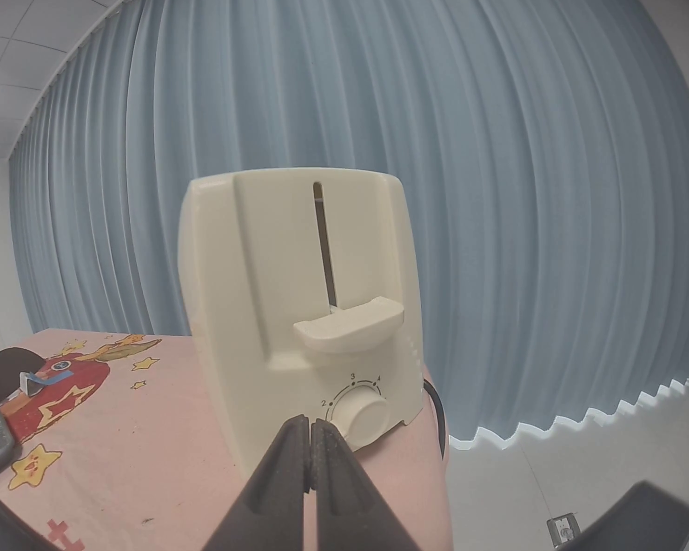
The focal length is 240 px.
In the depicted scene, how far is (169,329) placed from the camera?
0.944 m

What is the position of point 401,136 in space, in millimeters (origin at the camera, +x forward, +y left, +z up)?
(728, -191, 451)

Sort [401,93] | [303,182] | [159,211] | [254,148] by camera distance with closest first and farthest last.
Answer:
1. [303,182]
2. [401,93]
3. [254,148]
4. [159,211]

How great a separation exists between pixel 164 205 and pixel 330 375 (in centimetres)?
109.7

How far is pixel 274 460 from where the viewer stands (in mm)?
58

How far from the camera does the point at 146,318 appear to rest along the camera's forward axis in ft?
3.090

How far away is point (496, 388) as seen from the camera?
81.9cm

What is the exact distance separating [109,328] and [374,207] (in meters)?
1.783

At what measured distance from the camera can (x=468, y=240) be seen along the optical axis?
29.14 inches

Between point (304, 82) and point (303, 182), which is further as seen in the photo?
point (304, 82)

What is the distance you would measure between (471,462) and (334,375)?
1103mm

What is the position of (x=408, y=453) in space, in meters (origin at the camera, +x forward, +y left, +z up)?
(0.123, -0.042, -0.106)

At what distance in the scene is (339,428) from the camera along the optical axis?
0.339 ft

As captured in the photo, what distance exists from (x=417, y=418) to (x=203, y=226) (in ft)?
0.569

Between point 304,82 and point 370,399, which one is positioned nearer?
point 370,399

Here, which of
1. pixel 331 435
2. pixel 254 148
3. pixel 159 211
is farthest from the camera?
pixel 159 211

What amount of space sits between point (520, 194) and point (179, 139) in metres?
1.312

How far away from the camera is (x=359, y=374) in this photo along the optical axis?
111 mm

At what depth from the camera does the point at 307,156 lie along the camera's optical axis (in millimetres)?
756

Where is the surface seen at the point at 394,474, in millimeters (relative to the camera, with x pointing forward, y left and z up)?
(109, -31, -110)

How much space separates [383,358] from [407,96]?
0.851 m

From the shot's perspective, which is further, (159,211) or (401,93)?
(159,211)

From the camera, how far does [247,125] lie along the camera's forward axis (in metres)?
0.754
